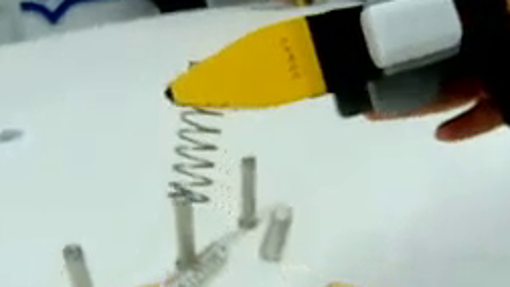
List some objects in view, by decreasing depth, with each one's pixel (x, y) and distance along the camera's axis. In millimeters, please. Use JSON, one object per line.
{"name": "silver metal cylinder", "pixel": [247, 197], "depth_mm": 314}
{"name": "silver metal cylinder", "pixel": [274, 241], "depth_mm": 293}
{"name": "silver metal cylinder", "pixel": [187, 257], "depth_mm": 270}

